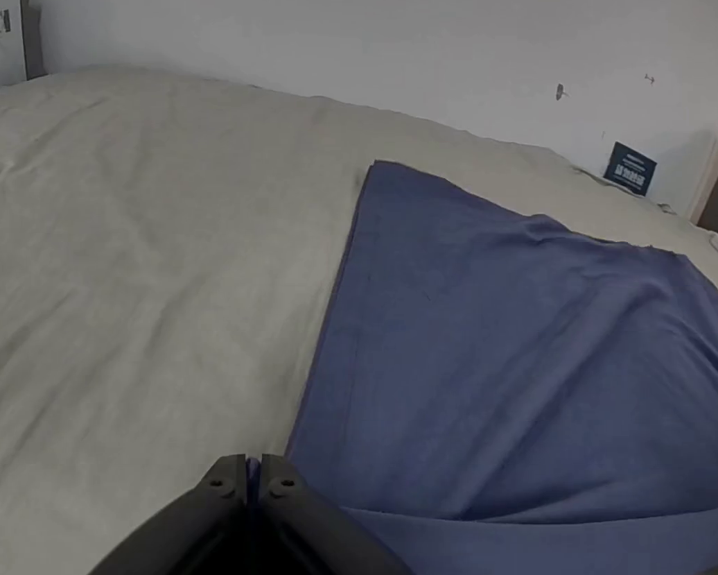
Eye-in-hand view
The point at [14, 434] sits 132 millimeters from the camera.
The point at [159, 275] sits 250 millimeters from the camera.
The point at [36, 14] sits 778 millimeters from the camera.
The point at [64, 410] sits 154 millimeters from the camera.
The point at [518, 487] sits 192 millimeters from the camera.
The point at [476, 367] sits 252 millimeters from the camera.
